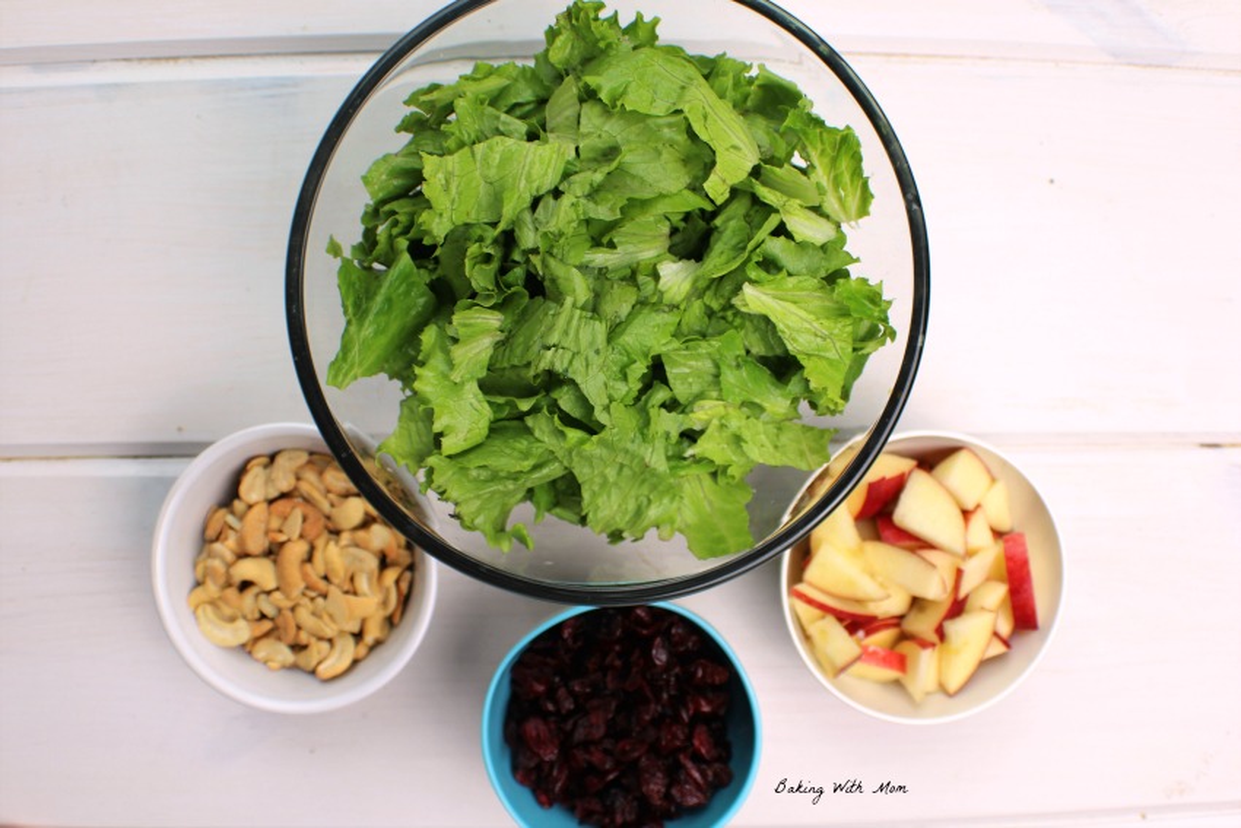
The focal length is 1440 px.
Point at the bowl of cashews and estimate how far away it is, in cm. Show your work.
Position in the image: (286, 576)
Edge pixels: (190, 462), (380, 687)
Apparent size = √((380 − 190)² + (687 − 462)²) = 294 px
Real size ≈ 13.4 cm
Distance from the camera = focal length × real size ÷ apparent size = 1440 × 13.4 ÷ 294 = 65.6 cm
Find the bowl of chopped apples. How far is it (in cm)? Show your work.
Position in the image: (924, 579)
Edge pixels: (851, 704), (1000, 453)
Apparent size = √((1000 − 851)² + (704 − 453)²) = 292 px
Real size ≈ 13.4 cm
Distance from the camera = focal length × real size ÷ apparent size = 1440 × 13.4 ÷ 292 = 66.1 cm
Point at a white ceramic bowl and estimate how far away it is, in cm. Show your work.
Position in the image: (238, 663)
Edge pixels: (177, 479), (352, 701)
Apparent size = √((352 − 177)² + (701 − 479)²) = 283 px
Real size ≈ 12.7 cm
Distance from the camera = focal length × real size ÷ apparent size = 1440 × 12.7 ÷ 283 = 64.6 cm
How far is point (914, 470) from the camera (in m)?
0.660
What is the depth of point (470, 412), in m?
0.530
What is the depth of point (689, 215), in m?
0.541
